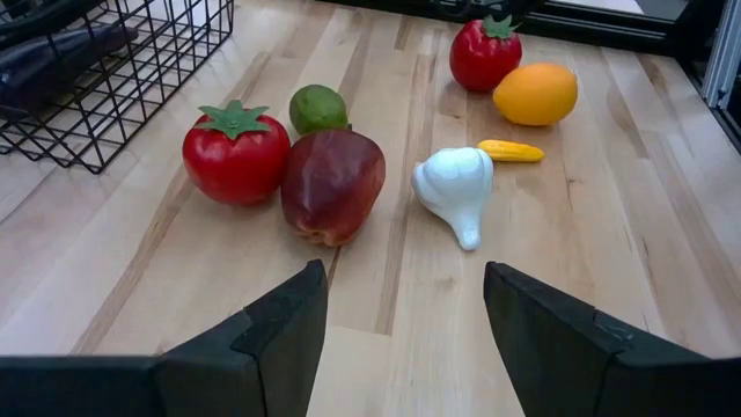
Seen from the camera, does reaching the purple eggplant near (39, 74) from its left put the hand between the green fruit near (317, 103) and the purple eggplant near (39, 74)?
no
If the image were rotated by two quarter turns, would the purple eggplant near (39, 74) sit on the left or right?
right
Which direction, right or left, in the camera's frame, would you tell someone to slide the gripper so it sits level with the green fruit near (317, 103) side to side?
left
